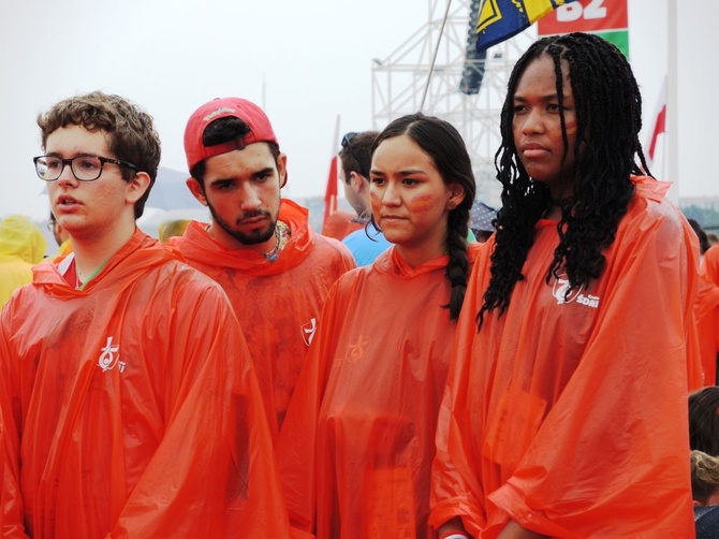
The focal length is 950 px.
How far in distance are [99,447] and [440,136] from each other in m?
1.43

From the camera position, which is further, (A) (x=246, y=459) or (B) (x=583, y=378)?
(A) (x=246, y=459)

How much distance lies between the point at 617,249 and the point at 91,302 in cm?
149

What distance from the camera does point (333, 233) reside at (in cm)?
716

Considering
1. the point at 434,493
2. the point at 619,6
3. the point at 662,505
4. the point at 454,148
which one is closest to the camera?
the point at 662,505

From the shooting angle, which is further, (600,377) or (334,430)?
(334,430)

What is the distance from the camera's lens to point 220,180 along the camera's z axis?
10.8 feet

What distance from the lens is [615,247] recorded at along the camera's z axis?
2320 millimetres

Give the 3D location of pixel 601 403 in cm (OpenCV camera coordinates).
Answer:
(58, 32, 226)

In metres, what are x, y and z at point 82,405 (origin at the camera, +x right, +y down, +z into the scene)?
(-0.78, 0.38, 2.65)

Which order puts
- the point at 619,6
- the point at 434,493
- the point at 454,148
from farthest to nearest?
the point at 619,6
the point at 454,148
the point at 434,493

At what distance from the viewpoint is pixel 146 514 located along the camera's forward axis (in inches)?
97.9

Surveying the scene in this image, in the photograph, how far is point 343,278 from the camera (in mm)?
3219

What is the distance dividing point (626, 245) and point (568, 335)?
266 mm

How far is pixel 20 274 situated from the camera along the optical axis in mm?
6613

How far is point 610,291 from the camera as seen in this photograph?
2307 mm

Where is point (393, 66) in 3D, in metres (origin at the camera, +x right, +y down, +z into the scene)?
(0.69, -4.15, 19.28)

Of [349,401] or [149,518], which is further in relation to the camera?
[349,401]

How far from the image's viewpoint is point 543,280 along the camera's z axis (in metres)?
2.47

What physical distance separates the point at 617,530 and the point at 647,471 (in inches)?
6.0

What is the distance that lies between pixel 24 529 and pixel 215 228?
49.7 inches

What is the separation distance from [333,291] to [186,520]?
0.98m

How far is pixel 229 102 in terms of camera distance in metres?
3.38
